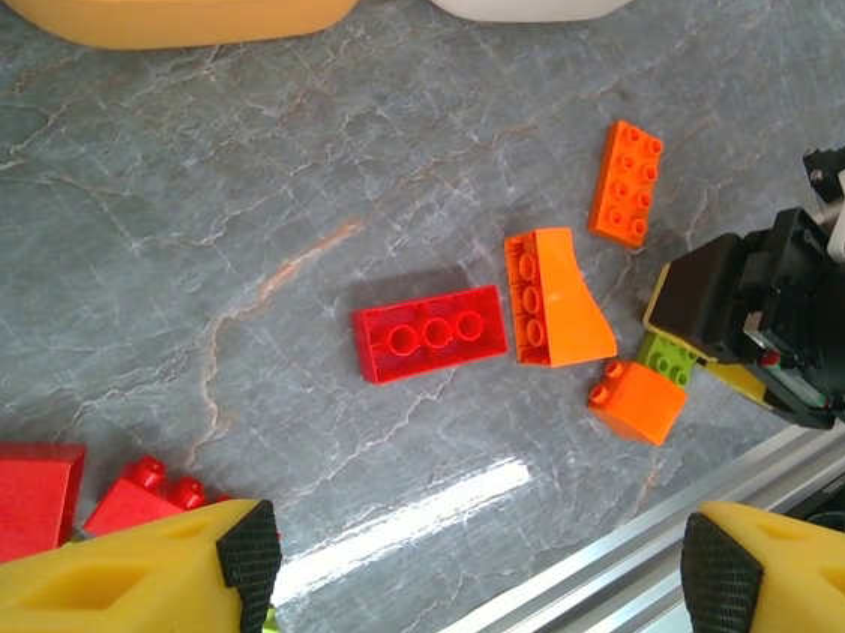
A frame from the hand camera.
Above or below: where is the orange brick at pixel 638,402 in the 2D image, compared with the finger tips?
above

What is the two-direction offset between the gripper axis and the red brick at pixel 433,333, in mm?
21mm left and 50mm down

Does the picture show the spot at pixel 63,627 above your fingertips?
no

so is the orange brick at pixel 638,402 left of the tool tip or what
no

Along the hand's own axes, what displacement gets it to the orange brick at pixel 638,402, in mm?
80mm right, 101mm down and 181mm forward

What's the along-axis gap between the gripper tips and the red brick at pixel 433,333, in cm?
roughly 15.9cm

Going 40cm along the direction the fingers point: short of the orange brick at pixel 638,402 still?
no

